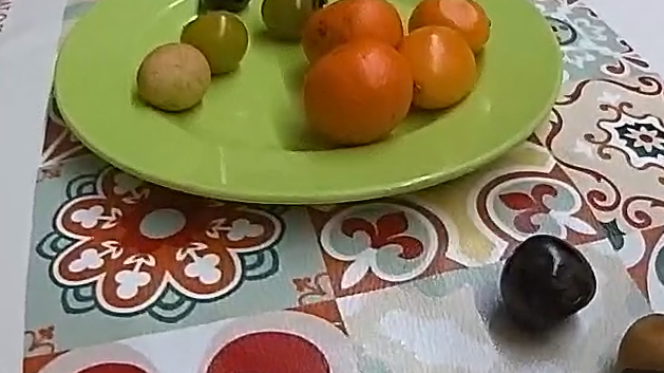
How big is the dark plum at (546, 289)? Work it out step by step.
True size ≈ 2.7 cm
Edge pixels: (517, 244), (567, 320)
Apparent size = √((567 − 517)² + (320 − 244)²) = 91 px
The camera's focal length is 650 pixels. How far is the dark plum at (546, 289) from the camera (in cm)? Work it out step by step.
Distance from the camera = focal length × true size / apparent size = 650 × 2.7 / 91 = 19.3 cm
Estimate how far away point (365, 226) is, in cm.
22.0
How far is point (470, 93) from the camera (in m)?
0.251
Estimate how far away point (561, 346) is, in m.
0.186
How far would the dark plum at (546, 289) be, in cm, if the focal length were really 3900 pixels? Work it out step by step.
Distance from the camera = focal length × true size / apparent size = 3900 × 2.7 / 91 = 115.7 cm
